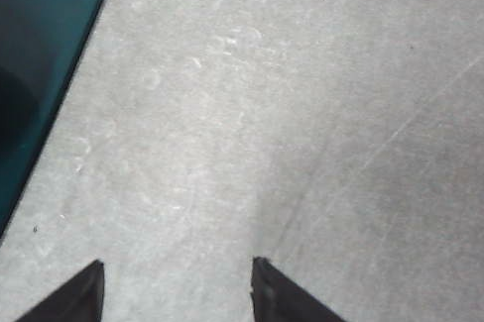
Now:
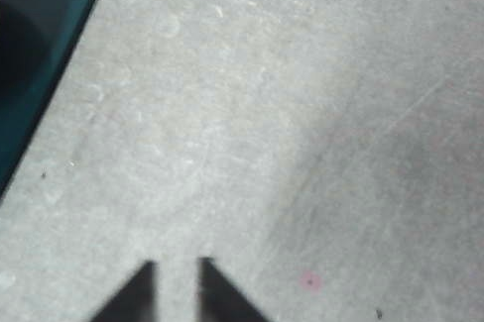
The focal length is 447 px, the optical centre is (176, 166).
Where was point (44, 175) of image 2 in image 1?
[35, 229]
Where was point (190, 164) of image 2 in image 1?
[178, 210]
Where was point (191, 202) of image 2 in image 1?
[181, 247]
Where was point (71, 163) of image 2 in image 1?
[62, 216]
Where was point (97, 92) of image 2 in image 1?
[84, 145]
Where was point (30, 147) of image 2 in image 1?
[21, 202]
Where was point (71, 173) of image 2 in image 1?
[62, 226]
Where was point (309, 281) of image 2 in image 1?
hidden
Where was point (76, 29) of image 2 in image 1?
[62, 86]
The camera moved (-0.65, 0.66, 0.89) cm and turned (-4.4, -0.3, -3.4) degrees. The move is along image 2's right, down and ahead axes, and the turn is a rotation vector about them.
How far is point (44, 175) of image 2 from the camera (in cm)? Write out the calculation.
Match in image 1: (35, 229)
Lens distortion: small
Without the rotation = (35, 229) rotated by (4.4, 0.3, 3.4) degrees = (36, 186)
Shift in y = 186 - 175 = 11 px
Pixels from centre = 186 - 166 = 20 px
Depth = (focal length * move down - pixels from centre * move ahead) / shift = (447 * 0.66 - 20 * 0.89) / 11 = (295.02 - 17.8) / 11 = 277.22 / 11 = 25.2 cm
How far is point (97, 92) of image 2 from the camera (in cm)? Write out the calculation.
Match in image 1: (84, 145)
Lens distortion: small
Without the rotation = (84, 145) rotated by (4.4, 0.3, 3.4) degrees = (88, 105)
Shift in y = 105 - 92 = 13 px
Pixels from centre = 105 - 166 = -61 px
Depth = (focal length * move down - pixels from centre * move ahead) / shift = (447 * 0.66 - (-61) * 0.89) / 13 = (295.02 - (-54.29)) / 13 = 349.31 / 13 = 26.9 cm
